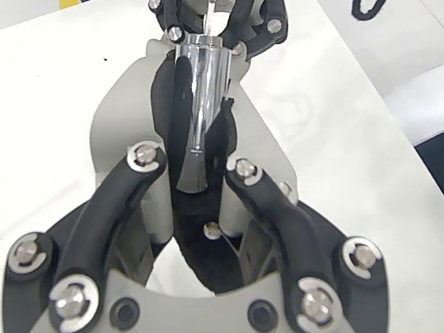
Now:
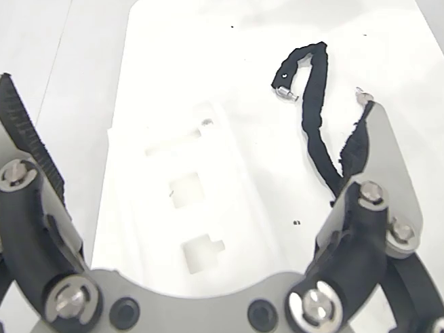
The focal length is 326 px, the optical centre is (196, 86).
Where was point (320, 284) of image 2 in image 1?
on the gripper
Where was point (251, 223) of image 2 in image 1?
out of view
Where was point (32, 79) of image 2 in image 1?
out of view
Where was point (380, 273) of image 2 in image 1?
on the gripper
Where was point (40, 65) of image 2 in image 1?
out of view
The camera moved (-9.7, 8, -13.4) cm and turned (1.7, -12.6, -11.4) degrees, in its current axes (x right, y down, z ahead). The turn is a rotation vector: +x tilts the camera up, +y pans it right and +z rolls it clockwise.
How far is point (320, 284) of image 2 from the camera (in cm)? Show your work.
In image 1: it moves with the camera, so can't triangulate
Estimated depth ~ 6.1 cm
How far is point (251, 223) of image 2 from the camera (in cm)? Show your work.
In image 1: out of view, so can't triangulate
Estimated depth ~ 43.6 cm
